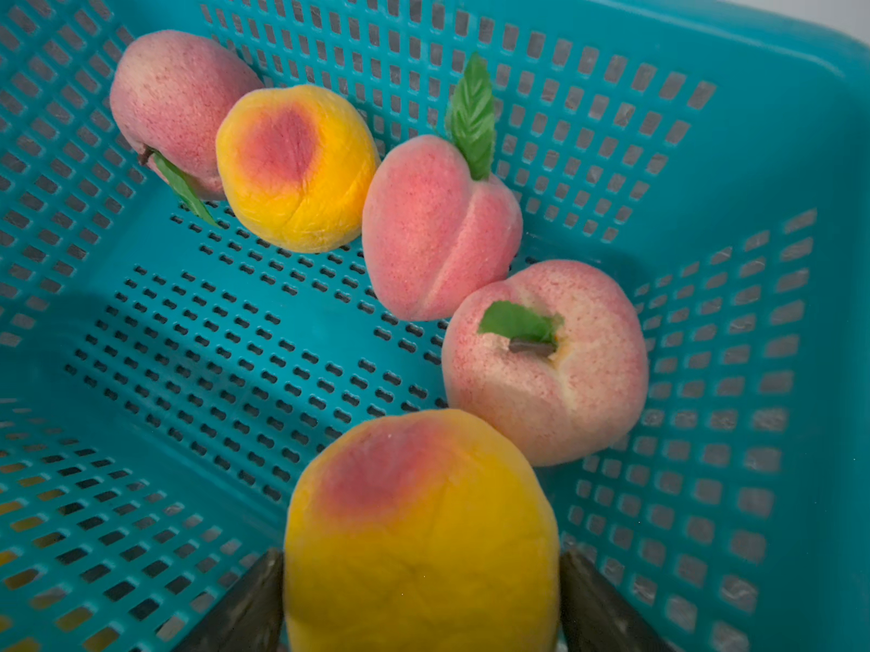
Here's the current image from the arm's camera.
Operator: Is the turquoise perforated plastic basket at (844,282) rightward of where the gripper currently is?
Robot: yes
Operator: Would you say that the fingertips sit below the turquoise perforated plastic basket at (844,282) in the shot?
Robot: yes
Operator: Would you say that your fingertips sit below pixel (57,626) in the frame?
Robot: no
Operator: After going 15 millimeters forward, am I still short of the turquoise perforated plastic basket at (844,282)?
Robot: yes
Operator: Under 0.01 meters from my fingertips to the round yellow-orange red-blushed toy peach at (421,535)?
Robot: no
